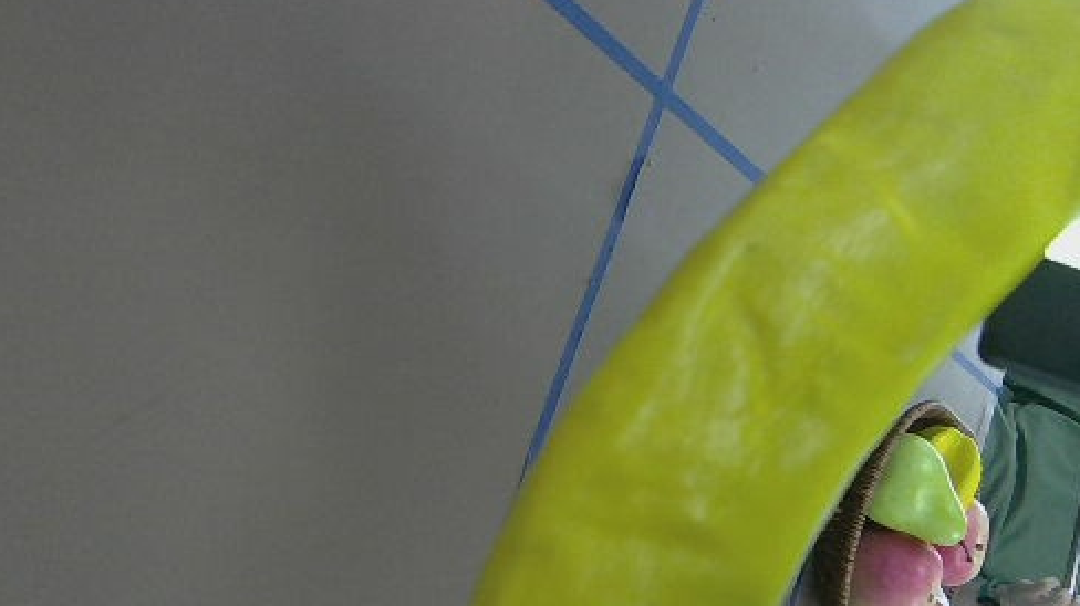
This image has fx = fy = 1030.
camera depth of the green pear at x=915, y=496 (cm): 79.1
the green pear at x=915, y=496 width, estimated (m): 0.067
